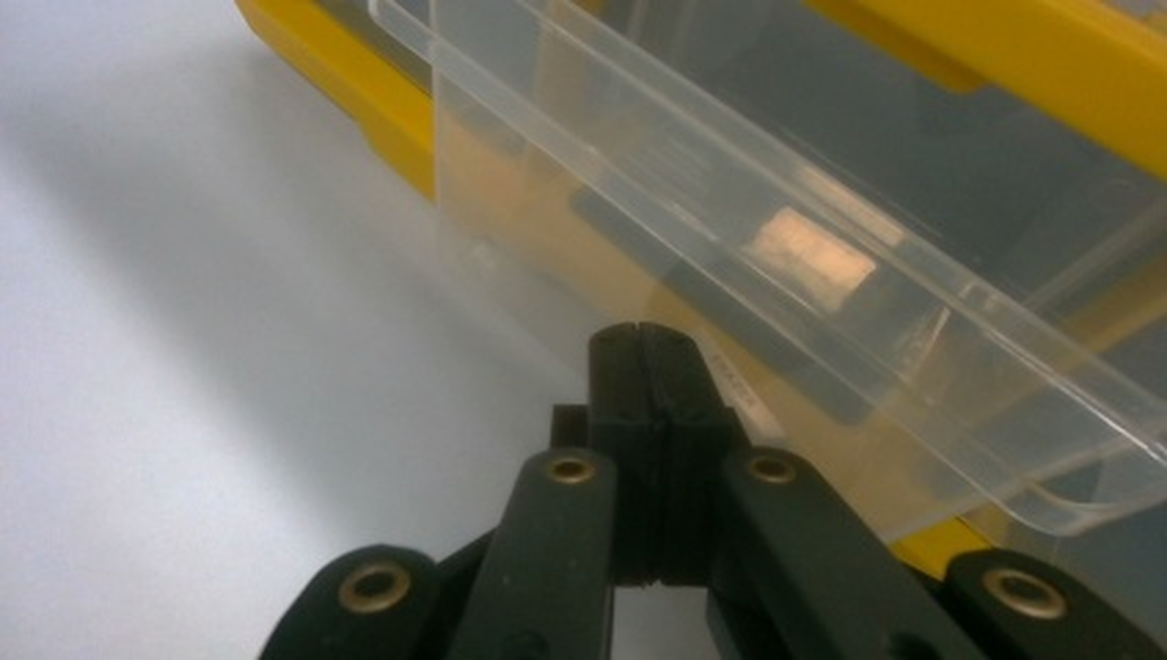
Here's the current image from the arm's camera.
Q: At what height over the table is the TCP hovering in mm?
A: 53 mm
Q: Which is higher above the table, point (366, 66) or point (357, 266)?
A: point (366, 66)
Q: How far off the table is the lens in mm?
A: 148 mm
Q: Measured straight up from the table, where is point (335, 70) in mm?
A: 23 mm
